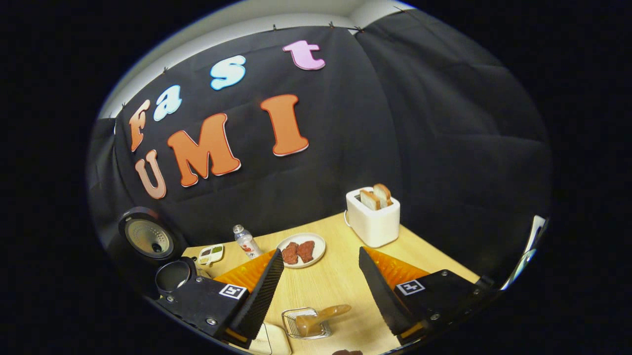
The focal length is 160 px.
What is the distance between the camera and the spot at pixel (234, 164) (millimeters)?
621
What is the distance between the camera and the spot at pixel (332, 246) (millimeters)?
527
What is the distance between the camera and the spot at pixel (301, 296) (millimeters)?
323
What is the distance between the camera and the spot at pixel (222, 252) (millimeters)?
584
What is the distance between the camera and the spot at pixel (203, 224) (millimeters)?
659
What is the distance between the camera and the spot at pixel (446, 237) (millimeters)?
562
